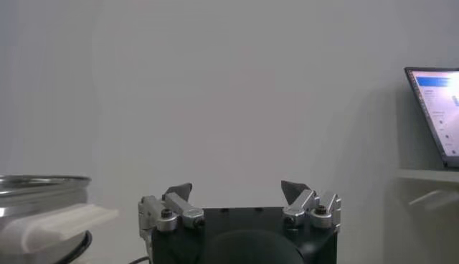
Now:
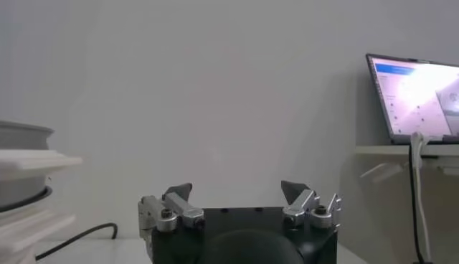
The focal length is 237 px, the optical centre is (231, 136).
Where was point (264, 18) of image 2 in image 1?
[290, 40]
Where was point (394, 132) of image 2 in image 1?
[447, 153]
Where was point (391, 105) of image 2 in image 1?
[441, 122]
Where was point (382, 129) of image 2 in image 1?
[432, 150]
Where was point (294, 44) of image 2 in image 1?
[324, 63]
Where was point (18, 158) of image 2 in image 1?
[58, 223]
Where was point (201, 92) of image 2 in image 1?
[230, 120]
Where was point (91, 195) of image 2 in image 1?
[127, 226]
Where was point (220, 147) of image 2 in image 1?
[251, 175]
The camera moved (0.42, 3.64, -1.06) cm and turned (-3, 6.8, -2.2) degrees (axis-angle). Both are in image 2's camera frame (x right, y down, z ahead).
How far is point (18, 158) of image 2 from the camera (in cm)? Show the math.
Same point in image 1: (58, 223)
Lens distortion: small
Corrected for the turn = (58, 223) rotated by (3, -6.8, 2.2) degrees = (11, 209)
Disparity in y = 209 − 158 = 51 px
Pixels from centre = 209 − 136 = 73 px
Depth = (focal length × move down − pixels from centre × move ahead) / disparity = (237 × 3.64 − 73 × (-1.06)) / 51 = (862.68 − (-77.38)) / 51 = 940.06 / 51 = 18.4 cm
